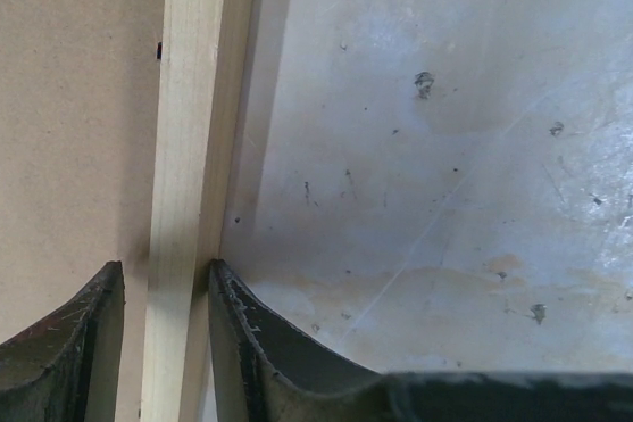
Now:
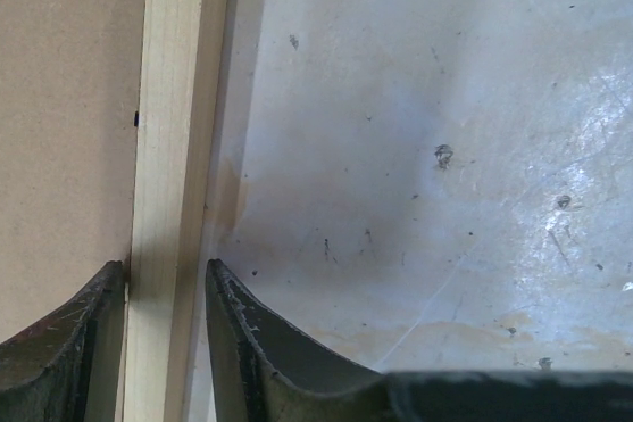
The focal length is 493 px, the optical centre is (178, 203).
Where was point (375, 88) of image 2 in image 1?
[349, 14]
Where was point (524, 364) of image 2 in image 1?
[516, 312]
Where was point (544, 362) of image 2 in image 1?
[538, 309]
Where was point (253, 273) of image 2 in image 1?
[236, 221]
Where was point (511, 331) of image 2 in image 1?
[502, 275]
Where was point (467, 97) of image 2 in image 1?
[447, 17]
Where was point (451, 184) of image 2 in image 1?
[433, 116]
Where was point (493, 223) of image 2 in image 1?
[479, 157]
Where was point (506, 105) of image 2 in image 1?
[489, 22]
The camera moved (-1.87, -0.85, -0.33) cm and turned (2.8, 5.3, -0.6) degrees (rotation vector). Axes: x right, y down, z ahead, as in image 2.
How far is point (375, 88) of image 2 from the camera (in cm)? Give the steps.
Same point in image 1: (349, 14)
Lens distortion: small
Without the rotation = (349, 14) rotated by (-2.8, -5.3, 0.6) degrees = (299, 47)
Shift in x = 299 − 375 = -76 px
Pixels from centre = 299 − 178 = 121 px
Depth = (focal length × move right − pixels from centre × move ahead) / shift = (493 × (-1.87) − 121 × (-0.33)) / (-76) = (-921.91 − (-39.93)) / (-76) = -881.98 / (-76) = 11.6 cm
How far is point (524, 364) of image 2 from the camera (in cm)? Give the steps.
Same point in image 1: (516, 312)
Lens distortion: small
Without the rotation = (516, 312) rotated by (-2.8, -5.3, 0.6) degrees = (455, 334)
Shift in x = 455 − 524 = -69 px
Pixels from centre = 455 − 178 = 277 px
Depth = (focal length × move right − pixels from centre × move ahead) / shift = (493 × (-1.87) − 277 × (-0.33)) / (-69) = (-921.91 − (-91.41)) / (-69) = -830.5 / (-69) = 12.0 cm
